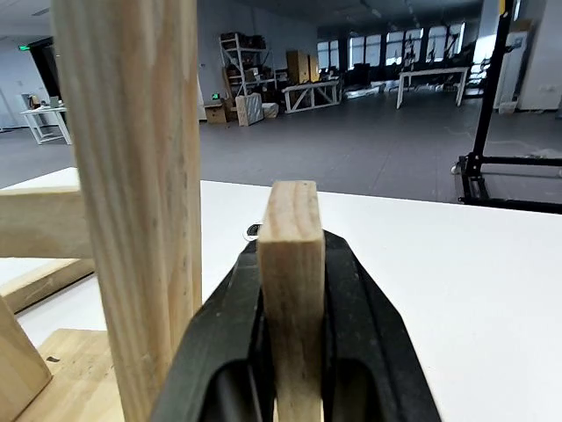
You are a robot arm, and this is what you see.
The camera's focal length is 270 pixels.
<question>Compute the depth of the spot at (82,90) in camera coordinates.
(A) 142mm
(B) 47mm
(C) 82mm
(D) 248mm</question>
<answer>B</answer>
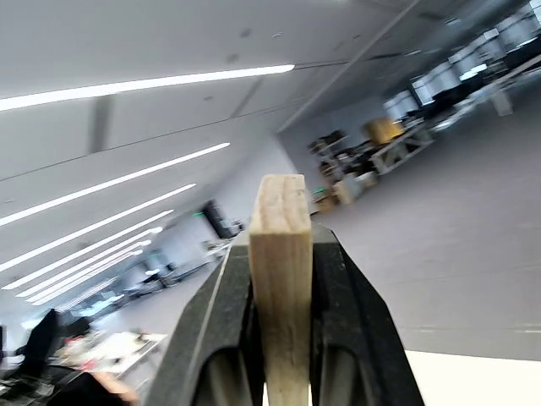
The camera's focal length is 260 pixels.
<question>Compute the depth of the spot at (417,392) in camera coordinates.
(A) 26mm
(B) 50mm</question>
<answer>B</answer>
